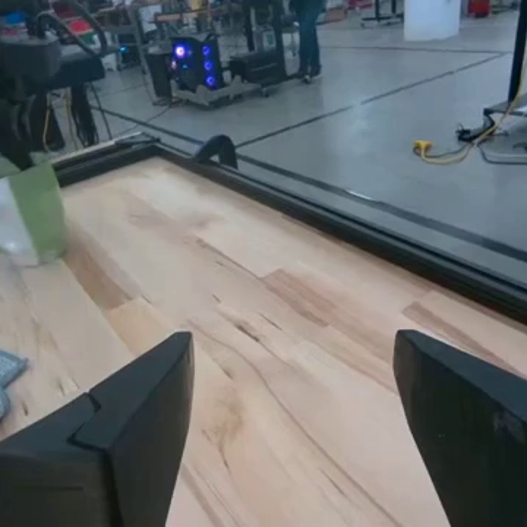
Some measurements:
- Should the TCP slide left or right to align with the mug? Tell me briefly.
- Confirmed: left.
